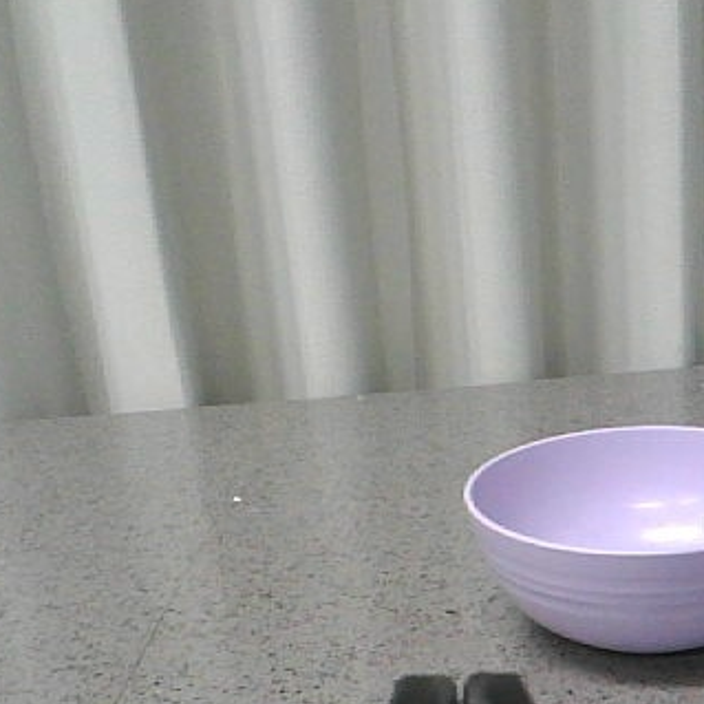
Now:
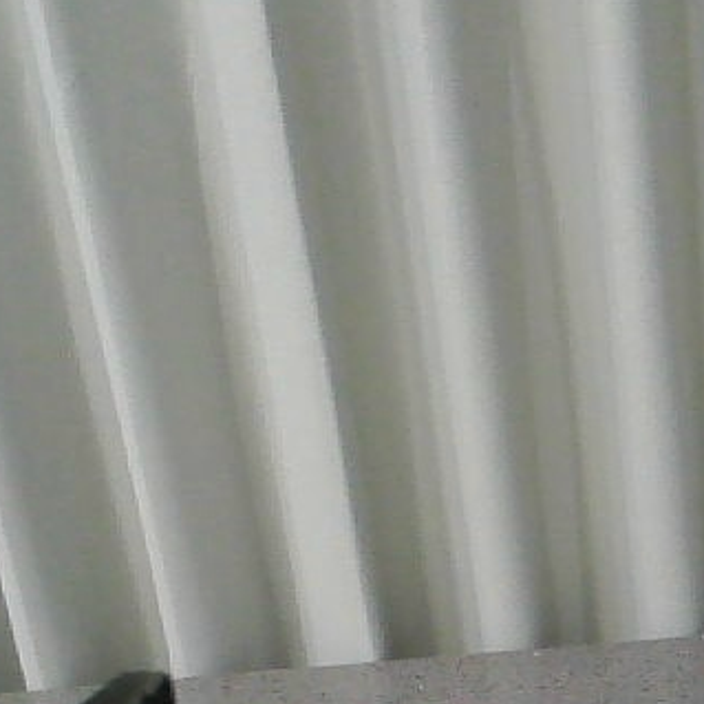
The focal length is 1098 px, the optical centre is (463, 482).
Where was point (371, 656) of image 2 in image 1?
[181, 403]
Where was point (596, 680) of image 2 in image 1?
[422, 413]
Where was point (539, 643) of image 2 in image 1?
[365, 390]
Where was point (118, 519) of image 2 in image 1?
out of view
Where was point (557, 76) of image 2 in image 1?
out of view
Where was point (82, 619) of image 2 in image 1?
out of view
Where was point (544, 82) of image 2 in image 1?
out of view
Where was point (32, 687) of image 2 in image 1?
out of view
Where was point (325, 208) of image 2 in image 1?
out of view
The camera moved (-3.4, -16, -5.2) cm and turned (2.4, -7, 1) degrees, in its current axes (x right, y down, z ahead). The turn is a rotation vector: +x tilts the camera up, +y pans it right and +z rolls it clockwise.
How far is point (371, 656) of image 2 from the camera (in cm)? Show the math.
Same point in image 1: (181, 403)
Lens distortion: small
With the camera's turn undone = (181, 403) rotated by (-2.4, 7, -1) degrees = (320, 454)
Disparity in y = 454 - 656 = -202 px
Pixels from centre = 454 - 482 = -28 px
Depth = (focal length * move down - pixels from centre * move ahead) / disparity = (1098 * (-16) - (-28) * (-5.2)) / (-202) = (-17568 - 145.6) / (-202) = -17713.6 / (-202) = 87.7 cm
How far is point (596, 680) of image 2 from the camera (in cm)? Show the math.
Same point in image 1: (422, 413)
Lens distortion: small
With the camera's turn undone = (422, 413) rotated by (-2.4, 7, -1) degrees = (556, 459)
Disparity in y = 459 - 680 = -221 px
Pixels from centre = 459 - 482 = -23 px
Depth = (focal length * move down - pixels from centre * move ahead) / disparity = (1098 * (-16) - (-23) * (-5.2)) / (-221) = (-17568 - 119.6) / (-221) = -17687.6 / (-221) = 80.0 cm
